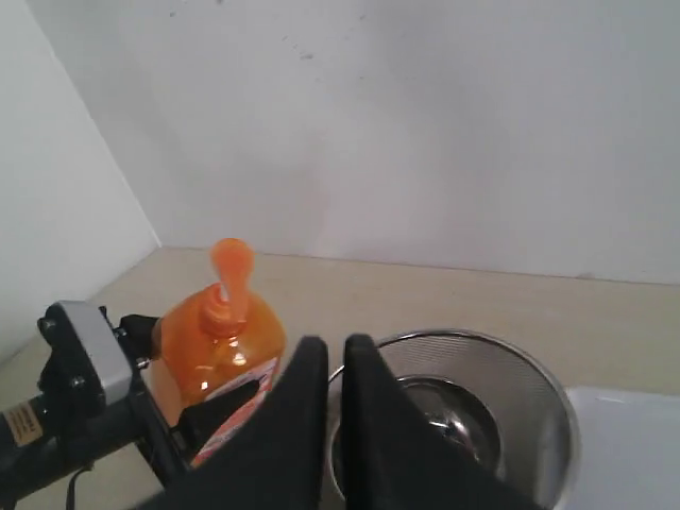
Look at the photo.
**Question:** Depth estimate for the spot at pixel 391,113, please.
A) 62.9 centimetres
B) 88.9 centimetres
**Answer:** A)

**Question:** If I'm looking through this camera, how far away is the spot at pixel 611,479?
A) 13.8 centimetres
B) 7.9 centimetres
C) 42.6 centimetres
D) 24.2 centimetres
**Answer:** C)

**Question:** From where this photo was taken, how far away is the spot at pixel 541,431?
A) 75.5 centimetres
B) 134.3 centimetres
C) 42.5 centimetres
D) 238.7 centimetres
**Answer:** C)

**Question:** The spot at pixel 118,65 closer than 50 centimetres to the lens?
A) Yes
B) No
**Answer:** B)

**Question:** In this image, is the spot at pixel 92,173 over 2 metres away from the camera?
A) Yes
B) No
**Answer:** B)

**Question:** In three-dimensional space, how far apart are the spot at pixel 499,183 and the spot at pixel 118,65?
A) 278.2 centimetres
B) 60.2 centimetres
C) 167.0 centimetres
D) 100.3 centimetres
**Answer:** B)

